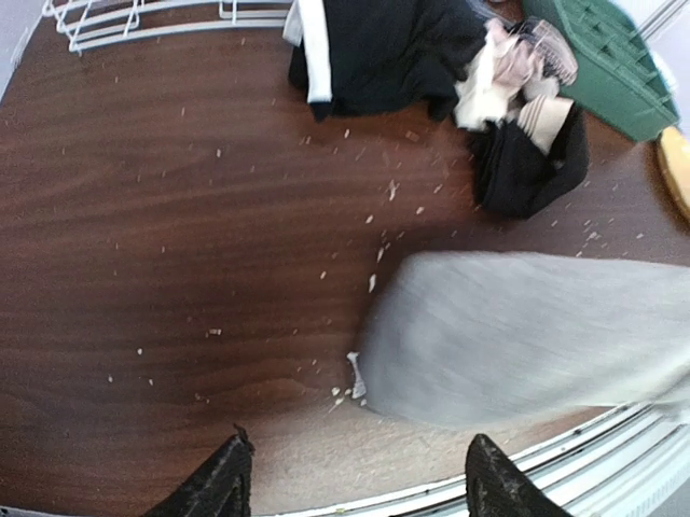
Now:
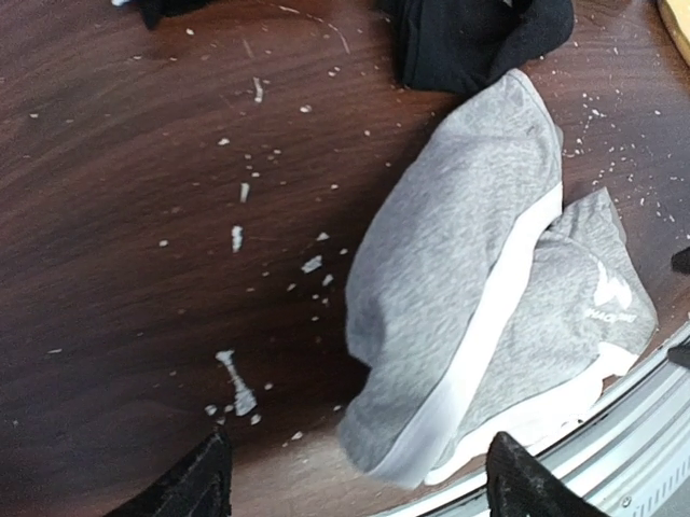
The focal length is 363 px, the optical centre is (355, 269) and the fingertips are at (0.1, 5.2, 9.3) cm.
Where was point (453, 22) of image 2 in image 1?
[515, 169]
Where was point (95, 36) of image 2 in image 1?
[272, 109]
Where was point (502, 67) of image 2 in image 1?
[539, 203]
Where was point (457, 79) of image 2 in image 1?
[513, 207]
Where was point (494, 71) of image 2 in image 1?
[534, 205]
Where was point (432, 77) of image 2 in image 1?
[499, 203]
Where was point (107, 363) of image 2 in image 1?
[265, 347]
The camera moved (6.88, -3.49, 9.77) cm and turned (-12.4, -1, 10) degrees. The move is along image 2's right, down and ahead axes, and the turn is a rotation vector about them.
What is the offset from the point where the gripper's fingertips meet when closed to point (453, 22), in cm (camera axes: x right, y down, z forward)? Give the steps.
Same point in image 1: (515, 169)
Lens distortion: too large to triangulate
Estimated depth ≈ 16.6 cm
Right of the camera ≈ 5.5 cm
Down from the camera ≈ -13.9 cm
Offset = (right, down, depth) - fingertips = (5.5, -13.9, 16.6) - (0.1, 5.2, 9.3) = (5.4, -19.1, 7.3) cm
Would the fingertips close on that exact spot? no
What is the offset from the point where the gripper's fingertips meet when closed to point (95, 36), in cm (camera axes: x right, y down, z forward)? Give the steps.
Same point in image 1: (272, 109)
Lens distortion: too large to triangulate
Estimated depth ≈ 15.4 cm
Right of the camera ≈ -16.3 cm
Down from the camera ≈ -14.6 cm
Offset = (right, down, depth) - fingertips = (-16.3, -14.6, 15.4) - (0.1, 5.2, 9.3) = (-16.4, -19.8, 6.1) cm
Would the fingertips close on that exact spot? no
